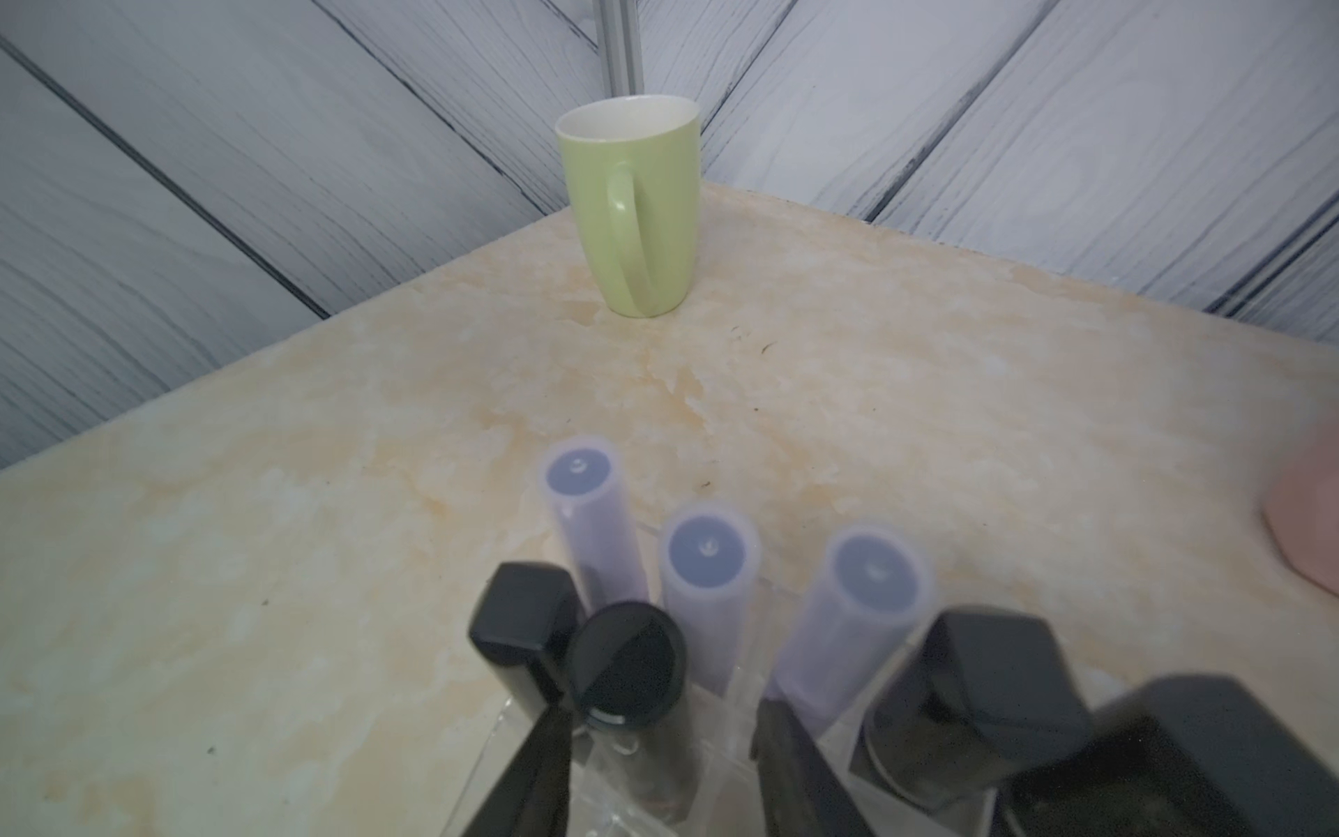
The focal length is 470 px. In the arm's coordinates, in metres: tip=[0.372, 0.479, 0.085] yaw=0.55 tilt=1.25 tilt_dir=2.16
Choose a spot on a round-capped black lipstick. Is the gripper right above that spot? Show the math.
Round-capped black lipstick: at (627, 667)
Going straight down, the gripper lands at: (665, 714)
Offset right in the picture ~ -0.004 m
Offset up in the picture ~ 0.000 m
Picture right, in the arm's axes = (cos(yaw), sin(yaw)) = (cos(0.55), sin(0.55)) = (0.853, 0.523)
Picture up, in the arm's axes = (-sin(yaw), cos(yaw)) = (-0.523, 0.853)
Move = offset right * picture right + offset up * picture up = -0.004 * (0.853, 0.523) + 0.000 * (-0.523, 0.853) = (-0.003, -0.002) m
Goal = tip + move = (0.372, 0.479) + (-0.003, -0.002) = (0.369, 0.477) m
Distance to move = sqrt((-0.003)**2 + (-0.002)**2) = 0.004 m
Lined up (within 0.02 m)? 0.004 < 0.02, so yes
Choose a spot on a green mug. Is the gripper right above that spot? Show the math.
Green mug: at (630, 217)
Going straight down, the gripper lands at: (665, 714)
Offset right in the picture ~ -0.018 m
Offset up in the picture ~ 0.215 m
Picture right, in the arm's axes = (cos(yaw), sin(yaw)) = (cos(0.55), sin(0.55)) = (0.853, 0.523)
Picture up, in the arm's axes = (-sin(yaw), cos(yaw)) = (-0.523, 0.853)
Move = offset right * picture right + offset up * picture up = -0.018 * (0.853, 0.523) + 0.215 * (-0.523, 0.853) = (-0.128, 0.174) m
Goal = tip + move = (0.372, 0.479) + (-0.128, 0.174) = (0.244, 0.653) m
Distance to move = sqrt((-0.128)**2 + 0.174**2) = 0.216 m
Lined up (within 0.02 m)? 0.216 >= 0.02, so no
